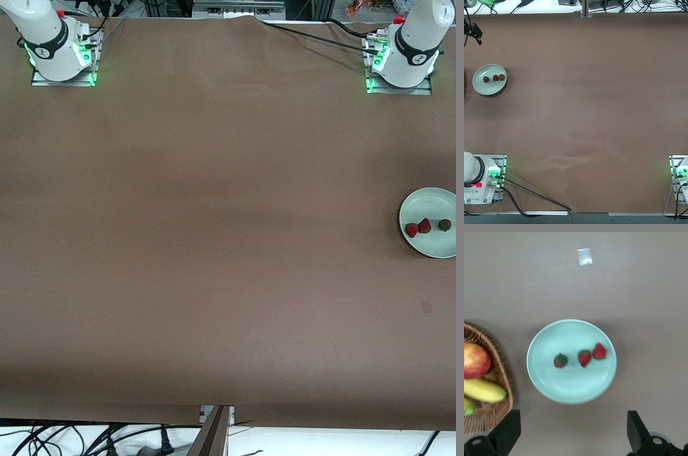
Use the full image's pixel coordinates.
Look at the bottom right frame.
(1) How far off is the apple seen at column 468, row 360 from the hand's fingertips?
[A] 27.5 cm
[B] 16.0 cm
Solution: [A] 27.5 cm
